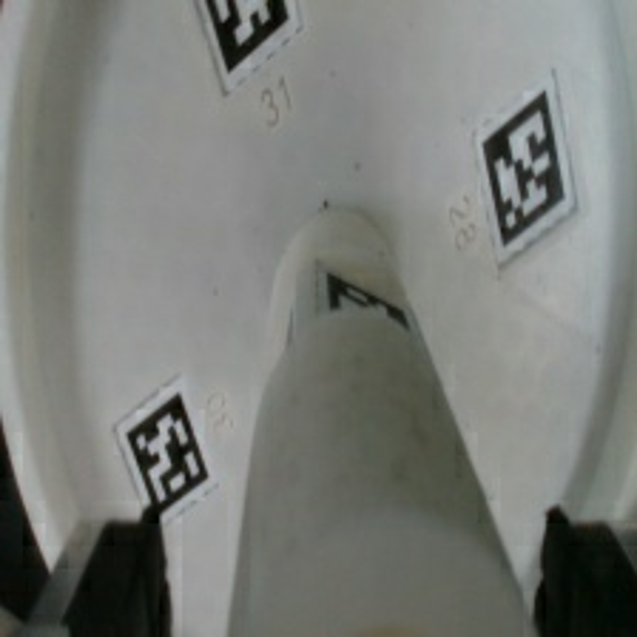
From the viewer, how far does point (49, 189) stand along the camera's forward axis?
5.19 inches

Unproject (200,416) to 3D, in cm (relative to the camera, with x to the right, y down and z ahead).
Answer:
(-4.1, 1.9, 14.9)

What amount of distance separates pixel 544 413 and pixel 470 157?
5.6cm

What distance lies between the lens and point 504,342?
0.146 m

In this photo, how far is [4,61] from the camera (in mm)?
116

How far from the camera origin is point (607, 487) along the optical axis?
14.8 cm

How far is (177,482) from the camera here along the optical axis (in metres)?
0.153

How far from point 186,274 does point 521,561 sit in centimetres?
12.8

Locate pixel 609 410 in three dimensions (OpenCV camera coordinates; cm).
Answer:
(9.4, 1.8, 14.8)

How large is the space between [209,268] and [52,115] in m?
0.049

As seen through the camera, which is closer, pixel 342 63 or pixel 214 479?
pixel 342 63

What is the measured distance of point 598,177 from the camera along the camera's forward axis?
0.136 meters

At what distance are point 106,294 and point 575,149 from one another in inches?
5.69

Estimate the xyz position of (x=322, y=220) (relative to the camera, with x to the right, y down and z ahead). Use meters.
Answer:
(0.000, -0.016, 0.135)

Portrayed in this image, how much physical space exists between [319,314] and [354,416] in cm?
2.7

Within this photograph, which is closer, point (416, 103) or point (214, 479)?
point (416, 103)

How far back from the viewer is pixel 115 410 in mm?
147

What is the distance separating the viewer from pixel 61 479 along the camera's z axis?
147mm

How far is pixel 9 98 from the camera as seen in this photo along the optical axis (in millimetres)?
120
